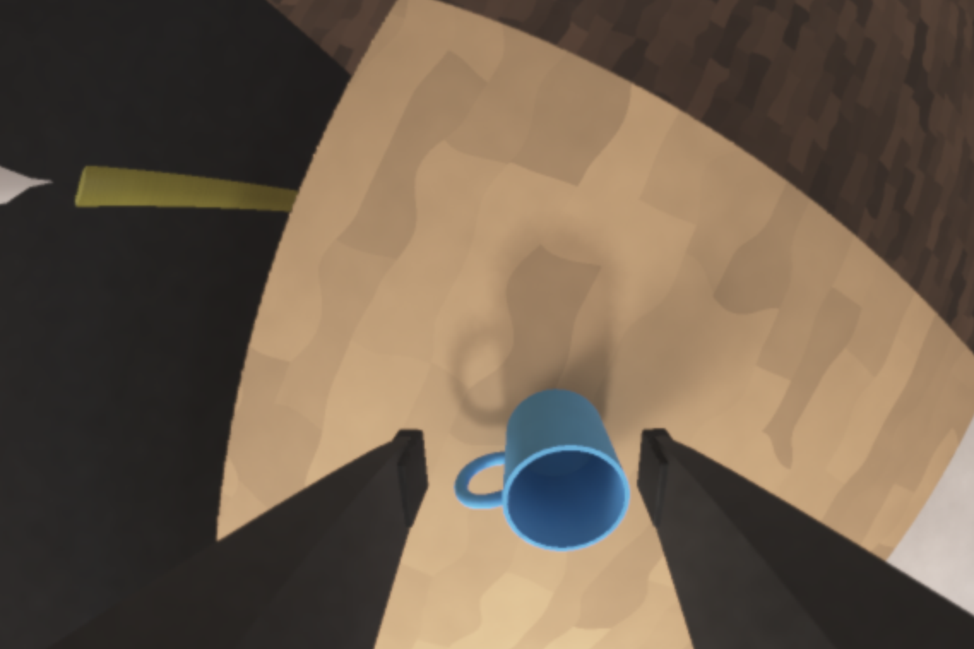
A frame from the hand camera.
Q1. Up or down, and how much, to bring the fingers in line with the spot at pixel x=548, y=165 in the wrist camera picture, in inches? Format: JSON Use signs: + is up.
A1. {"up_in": 4.6}

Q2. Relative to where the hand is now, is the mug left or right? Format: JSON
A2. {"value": "right"}

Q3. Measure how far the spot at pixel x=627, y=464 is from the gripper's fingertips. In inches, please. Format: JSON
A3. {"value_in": 10.4}

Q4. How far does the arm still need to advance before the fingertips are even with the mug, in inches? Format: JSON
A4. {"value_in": 8.1}

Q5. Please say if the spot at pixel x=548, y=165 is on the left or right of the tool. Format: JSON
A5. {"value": "right"}

